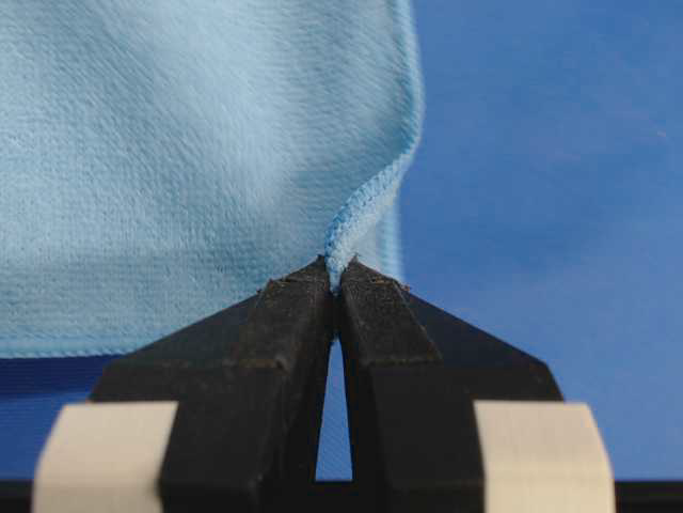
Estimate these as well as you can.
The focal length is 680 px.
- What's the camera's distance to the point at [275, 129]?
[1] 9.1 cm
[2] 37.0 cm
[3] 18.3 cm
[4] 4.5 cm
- [3]
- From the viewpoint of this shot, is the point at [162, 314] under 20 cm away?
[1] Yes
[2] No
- [1]
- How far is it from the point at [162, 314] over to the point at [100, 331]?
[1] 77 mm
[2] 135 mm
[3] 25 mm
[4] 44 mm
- [3]
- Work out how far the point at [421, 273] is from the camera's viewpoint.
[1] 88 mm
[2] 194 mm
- [2]
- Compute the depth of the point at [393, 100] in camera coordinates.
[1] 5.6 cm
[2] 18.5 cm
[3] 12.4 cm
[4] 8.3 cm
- [2]
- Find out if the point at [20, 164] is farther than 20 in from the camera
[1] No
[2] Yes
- [1]
